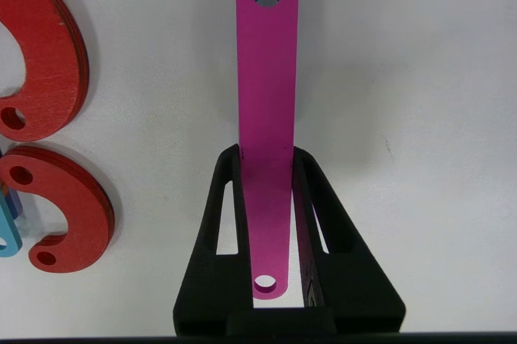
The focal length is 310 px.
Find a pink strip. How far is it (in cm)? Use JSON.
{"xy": [267, 24], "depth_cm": 9.7}
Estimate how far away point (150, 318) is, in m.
0.192
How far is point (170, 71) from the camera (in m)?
0.122
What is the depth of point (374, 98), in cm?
12.5
